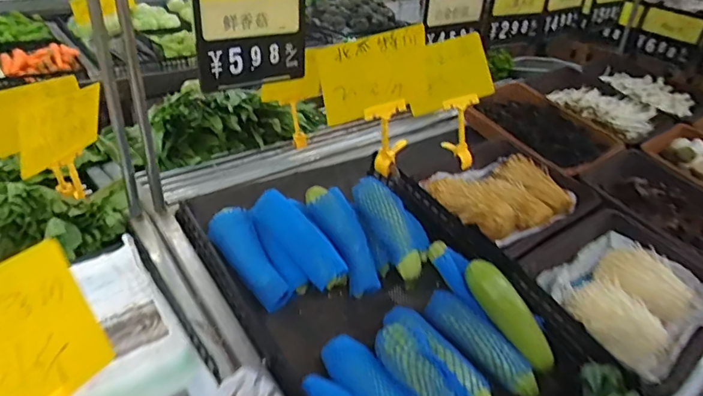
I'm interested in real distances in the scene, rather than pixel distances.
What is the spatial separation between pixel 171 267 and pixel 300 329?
260 mm

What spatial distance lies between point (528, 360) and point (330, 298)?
34.1 centimetres

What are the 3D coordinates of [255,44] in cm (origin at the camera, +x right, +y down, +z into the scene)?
(-18.4, -29.5, 91.9)

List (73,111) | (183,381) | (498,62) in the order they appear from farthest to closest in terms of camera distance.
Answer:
1. (498,62)
2. (73,111)
3. (183,381)

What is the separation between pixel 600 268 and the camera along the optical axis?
0.940 m

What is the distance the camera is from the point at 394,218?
893 mm

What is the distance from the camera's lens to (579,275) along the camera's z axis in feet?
3.141

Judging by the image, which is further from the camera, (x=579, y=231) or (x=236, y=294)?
(x=579, y=231)

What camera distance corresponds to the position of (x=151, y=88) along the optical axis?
259.4 centimetres

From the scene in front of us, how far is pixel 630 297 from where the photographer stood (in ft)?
2.797

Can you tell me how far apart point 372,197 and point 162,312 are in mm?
419

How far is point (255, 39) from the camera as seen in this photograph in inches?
35.98

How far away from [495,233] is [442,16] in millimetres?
633

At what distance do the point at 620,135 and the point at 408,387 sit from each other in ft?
4.275

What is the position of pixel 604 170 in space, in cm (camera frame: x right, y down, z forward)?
(66.4, -7.3, 125.6)

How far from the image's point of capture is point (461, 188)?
1012mm

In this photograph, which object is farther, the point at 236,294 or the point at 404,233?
the point at 404,233

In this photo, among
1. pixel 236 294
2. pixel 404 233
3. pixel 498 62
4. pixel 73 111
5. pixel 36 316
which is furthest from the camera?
pixel 498 62

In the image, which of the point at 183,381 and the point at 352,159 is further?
the point at 352,159

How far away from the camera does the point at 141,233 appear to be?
89.2 cm

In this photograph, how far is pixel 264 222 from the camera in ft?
2.827

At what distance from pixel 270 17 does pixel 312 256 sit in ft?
1.522

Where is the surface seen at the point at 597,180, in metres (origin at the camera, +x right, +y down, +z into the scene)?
(0.627, -0.044, 1.219)
